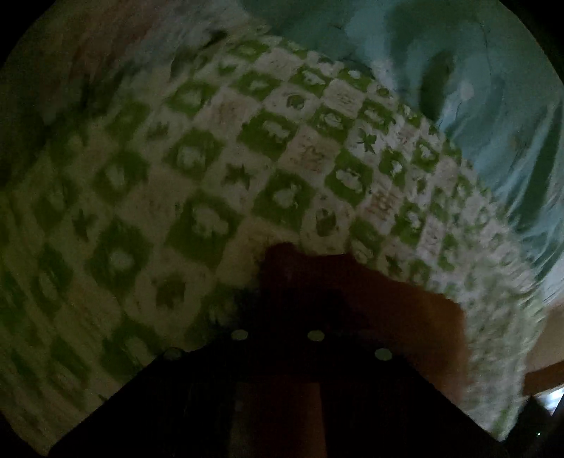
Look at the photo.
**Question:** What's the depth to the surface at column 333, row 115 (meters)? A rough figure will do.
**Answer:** 0.18 meters.

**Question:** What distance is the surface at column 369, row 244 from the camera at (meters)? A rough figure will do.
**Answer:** 0.17 meters.

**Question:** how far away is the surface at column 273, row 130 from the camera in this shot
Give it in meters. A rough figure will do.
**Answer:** 0.16 meters.

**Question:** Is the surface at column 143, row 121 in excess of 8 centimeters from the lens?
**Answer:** Yep.

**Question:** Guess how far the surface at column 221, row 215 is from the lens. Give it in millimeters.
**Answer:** 138 millimeters.

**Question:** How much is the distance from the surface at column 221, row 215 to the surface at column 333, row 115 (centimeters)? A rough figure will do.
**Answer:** 14 centimeters.

